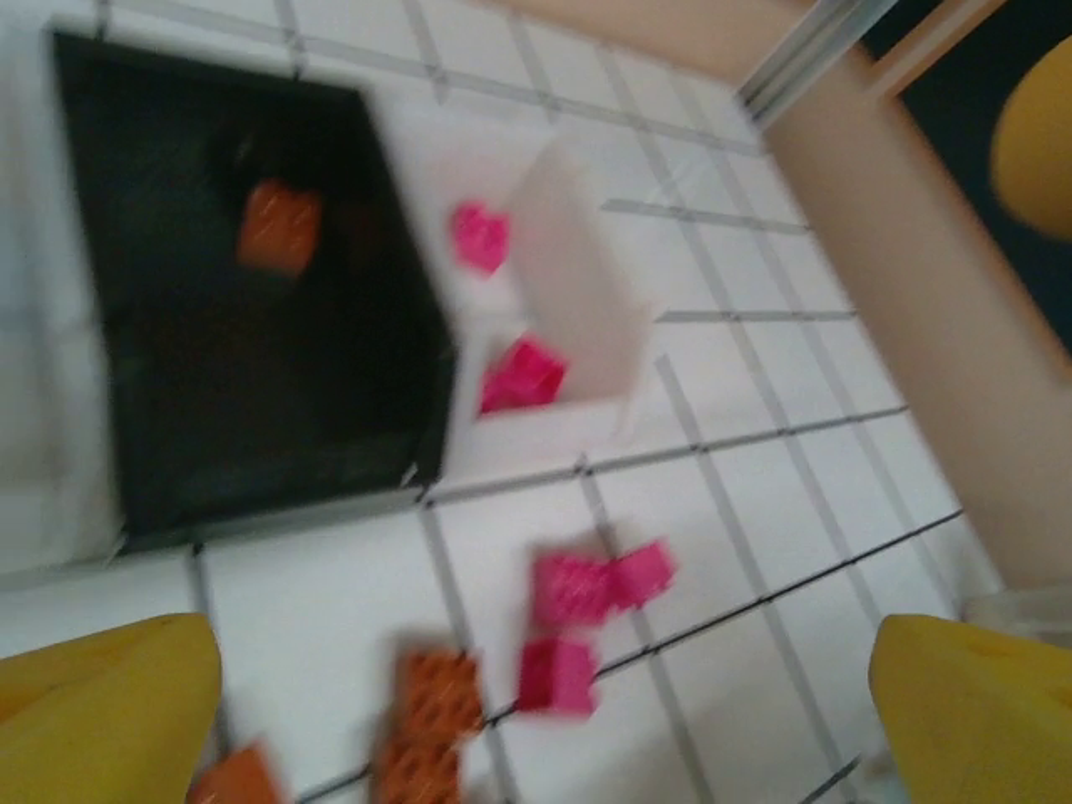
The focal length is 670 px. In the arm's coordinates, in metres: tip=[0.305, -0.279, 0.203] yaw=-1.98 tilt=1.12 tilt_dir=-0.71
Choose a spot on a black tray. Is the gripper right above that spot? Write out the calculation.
Black tray: at (252, 419)
Where the gripper would land: (267, 745)
Gap right in the picture ≈ -0.029 m
Gap up in the picture ≈ 0.126 m
Picture right, in the arm's axes = (cos(yaw), sin(yaw)) = (cos(-1.98), sin(-1.98)) = (-0.398, -0.917)
Picture up, in the arm's axes = (-sin(yaw), cos(yaw)) = (0.917, -0.398)
Move = gap right × picture right + gap up × picture up = -0.029 × (-0.398, -0.917) + 0.126 × (0.917, -0.398) = (0.127, -0.024) m
Goal = tip + move = (0.305, -0.279) + (0.127, -0.024) = (0.432, -0.303) m
Distance to move = √(0.127² + (-0.024)²) = 0.129 m
Lined up (within 0.02 m)? 0.129 ≥ 0.02, so no
